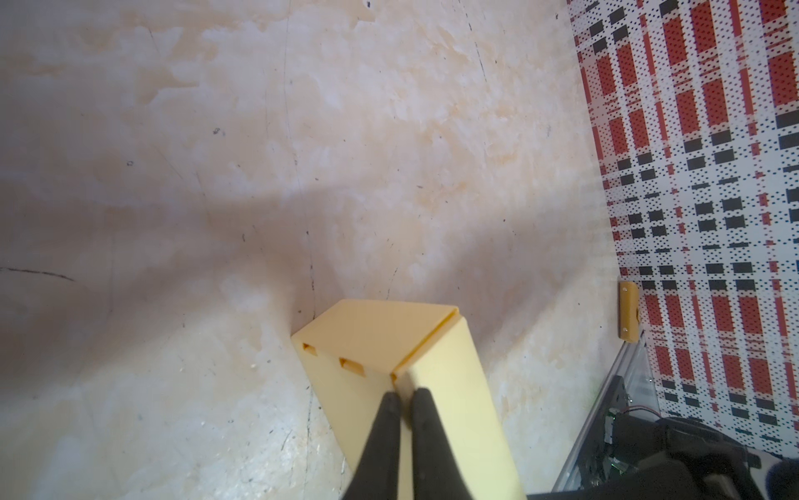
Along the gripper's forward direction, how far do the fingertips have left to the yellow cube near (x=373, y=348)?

2.3 centimeters

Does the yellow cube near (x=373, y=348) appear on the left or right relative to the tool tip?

Left

